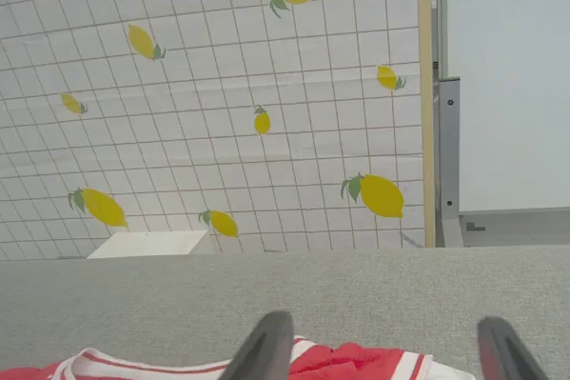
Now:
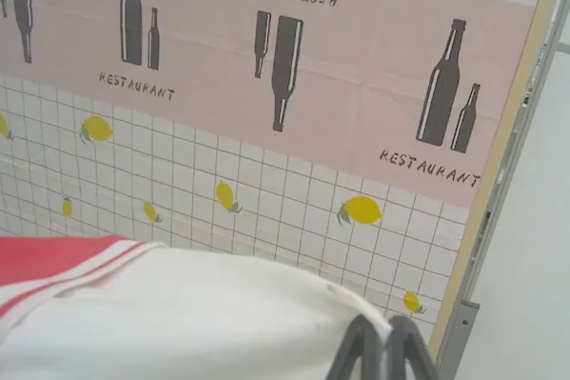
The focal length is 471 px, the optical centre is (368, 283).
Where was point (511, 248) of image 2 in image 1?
out of view
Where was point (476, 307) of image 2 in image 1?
[456, 79]
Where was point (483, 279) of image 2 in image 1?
[452, 38]
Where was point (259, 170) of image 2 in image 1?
out of view
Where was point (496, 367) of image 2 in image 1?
[496, 141]
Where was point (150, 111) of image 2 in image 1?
out of view
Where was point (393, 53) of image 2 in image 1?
out of view
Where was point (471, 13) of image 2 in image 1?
out of view
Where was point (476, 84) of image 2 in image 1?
out of view
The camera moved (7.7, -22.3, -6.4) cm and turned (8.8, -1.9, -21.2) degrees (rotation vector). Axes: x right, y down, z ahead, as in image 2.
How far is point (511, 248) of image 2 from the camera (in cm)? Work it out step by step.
Same point in image 1: out of view, so can't triangulate
Depth by eye ≈ 98.6 cm
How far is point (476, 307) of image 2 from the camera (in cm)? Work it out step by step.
Same point in image 1: (456, 79)
Lens distortion: small
Without the rotation = (456, 79) rotated by (-8.8, 1.9, 21.2) degrees = (520, 203)
Shift in y = 203 - 307 = -104 px
Pixels from centre = 203 - 283 = -80 px
Depth = (focal length × move down - pixels from centre × move ahead) / shift = (471 × (-22.3) - (-80) × (-6.4)) / (-104) = (-10503.3 - 512) / (-104) = -11015.3 / (-104) = 105.9 cm
